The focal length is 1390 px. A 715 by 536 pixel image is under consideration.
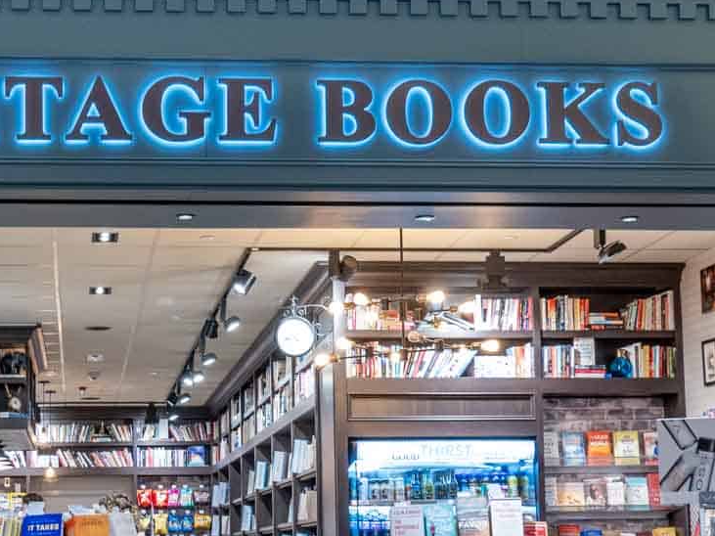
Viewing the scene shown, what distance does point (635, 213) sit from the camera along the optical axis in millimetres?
6081

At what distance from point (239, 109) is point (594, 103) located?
1.42 metres

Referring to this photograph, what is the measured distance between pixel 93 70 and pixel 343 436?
4647mm

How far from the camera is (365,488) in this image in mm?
9616

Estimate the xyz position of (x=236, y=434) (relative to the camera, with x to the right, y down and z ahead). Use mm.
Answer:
(-1356, 1868, 15504)

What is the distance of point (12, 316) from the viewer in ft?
39.5

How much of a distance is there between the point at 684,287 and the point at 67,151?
20.0 feet

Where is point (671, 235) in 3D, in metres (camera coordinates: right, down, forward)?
(1.98, -0.19, 9.32)

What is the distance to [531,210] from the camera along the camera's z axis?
236 inches

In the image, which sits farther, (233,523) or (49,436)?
(49,436)

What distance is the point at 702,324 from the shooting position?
10055 millimetres

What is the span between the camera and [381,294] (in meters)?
9.81

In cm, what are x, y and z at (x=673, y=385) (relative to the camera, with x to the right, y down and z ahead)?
(220, 85, 1018)

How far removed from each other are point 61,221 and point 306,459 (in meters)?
5.54

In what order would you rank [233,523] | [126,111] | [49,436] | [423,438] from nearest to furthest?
[126,111]
[423,438]
[233,523]
[49,436]

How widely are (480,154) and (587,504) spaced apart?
4.91 metres

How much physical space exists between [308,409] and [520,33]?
5.15 meters

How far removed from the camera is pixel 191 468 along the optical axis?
18.0m

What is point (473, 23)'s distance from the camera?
5783mm

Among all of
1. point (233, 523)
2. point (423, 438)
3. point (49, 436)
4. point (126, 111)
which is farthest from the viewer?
point (49, 436)

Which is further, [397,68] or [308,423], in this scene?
[308,423]

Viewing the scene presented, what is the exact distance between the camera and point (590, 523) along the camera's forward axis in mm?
10004

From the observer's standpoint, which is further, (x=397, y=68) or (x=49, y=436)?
(x=49, y=436)
